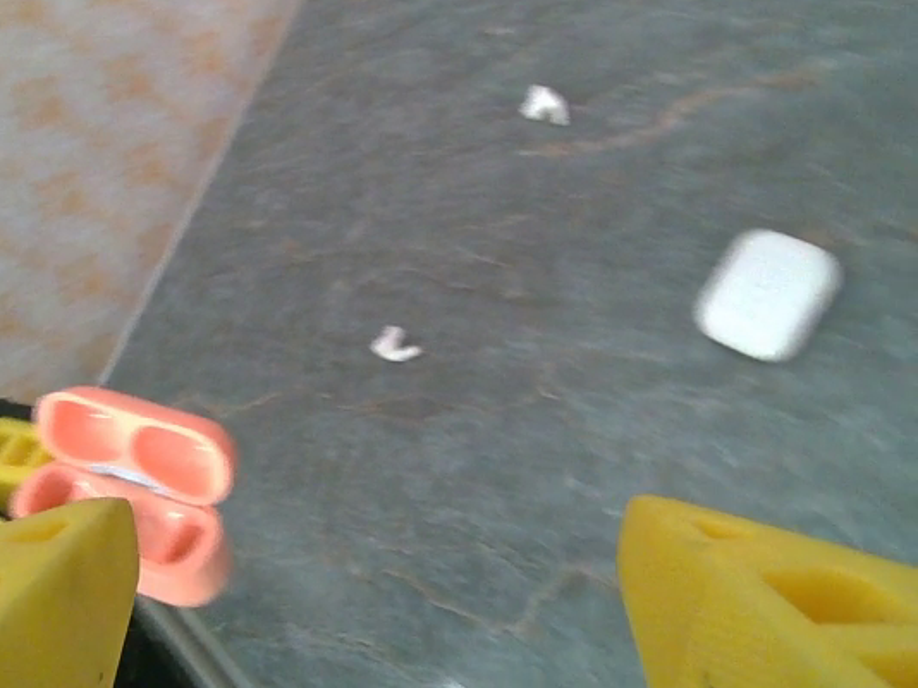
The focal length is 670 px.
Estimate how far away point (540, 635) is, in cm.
33.1
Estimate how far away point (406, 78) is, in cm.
56.7
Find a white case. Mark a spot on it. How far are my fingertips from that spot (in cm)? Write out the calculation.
Where the fingertips would meet: at (377, 527), depth ≈ 9.3 cm
White case: at (769, 293), depth ≈ 30.9 cm
Ahead = object depth - fingertip depth = 30.9 - 9.3 = 21.6 cm
Right of the fingertips ≈ 18.2 cm
Down from the fingertips ≈ -2.7 cm
Distance = sqrt(ahead^2 + right^2 + down^2) = sqrt(21.6^2 + 18.2^2 + (-2.7)^2) = 28.4 cm
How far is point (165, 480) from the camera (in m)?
0.177
